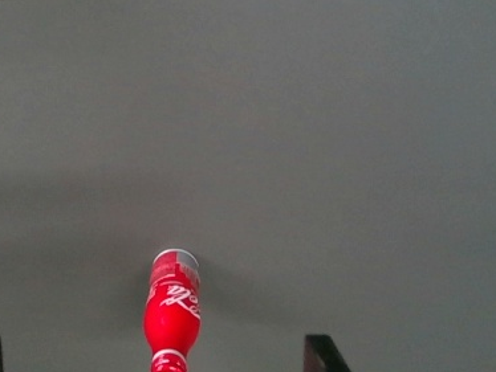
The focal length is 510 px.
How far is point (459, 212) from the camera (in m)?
0.56
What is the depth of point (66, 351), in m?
0.60
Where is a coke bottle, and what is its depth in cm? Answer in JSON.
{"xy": [171, 310], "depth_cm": 45.4}
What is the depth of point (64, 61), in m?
0.51
